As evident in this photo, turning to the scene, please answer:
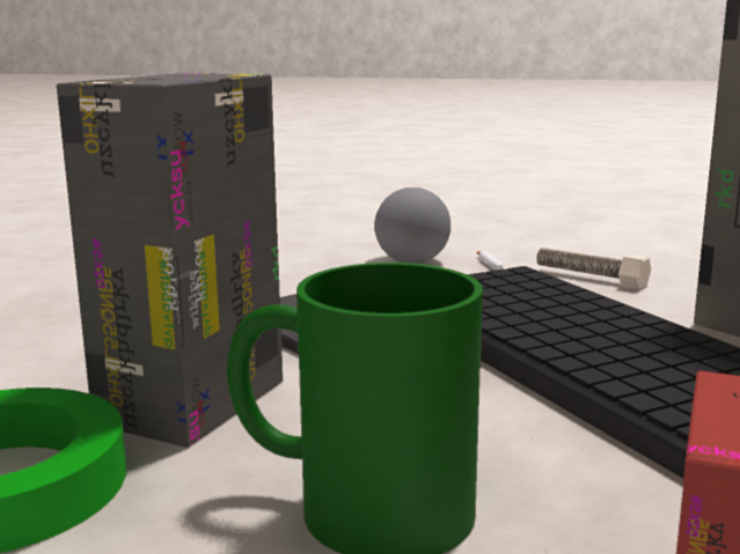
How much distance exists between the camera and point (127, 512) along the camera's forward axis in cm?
36.4

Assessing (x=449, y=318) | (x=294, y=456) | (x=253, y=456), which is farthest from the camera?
(x=253, y=456)

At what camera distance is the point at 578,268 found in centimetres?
69.8

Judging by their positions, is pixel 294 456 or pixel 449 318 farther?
pixel 294 456

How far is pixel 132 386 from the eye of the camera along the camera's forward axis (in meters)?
0.426

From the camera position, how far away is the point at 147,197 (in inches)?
15.38

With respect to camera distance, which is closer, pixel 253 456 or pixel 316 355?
pixel 316 355

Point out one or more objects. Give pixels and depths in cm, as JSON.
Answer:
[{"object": "bolt", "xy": [623, 270], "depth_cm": 66.9}, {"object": "ball", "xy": [412, 224], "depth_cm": 71.2}, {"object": "box", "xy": [171, 242], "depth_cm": 39.1}]

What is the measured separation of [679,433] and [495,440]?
0.281 ft

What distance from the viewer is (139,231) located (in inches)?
15.67

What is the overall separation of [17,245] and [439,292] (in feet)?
1.956

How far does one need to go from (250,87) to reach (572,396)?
23.1 cm

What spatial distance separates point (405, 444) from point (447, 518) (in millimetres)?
40

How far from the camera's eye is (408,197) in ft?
2.365

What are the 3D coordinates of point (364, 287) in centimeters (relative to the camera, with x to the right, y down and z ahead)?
(-0.3, 0.5, 37.1)

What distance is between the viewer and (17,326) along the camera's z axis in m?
0.597

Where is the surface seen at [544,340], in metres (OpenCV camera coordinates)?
(0.104, 0.038, 0.517)

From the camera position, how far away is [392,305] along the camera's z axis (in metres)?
0.375
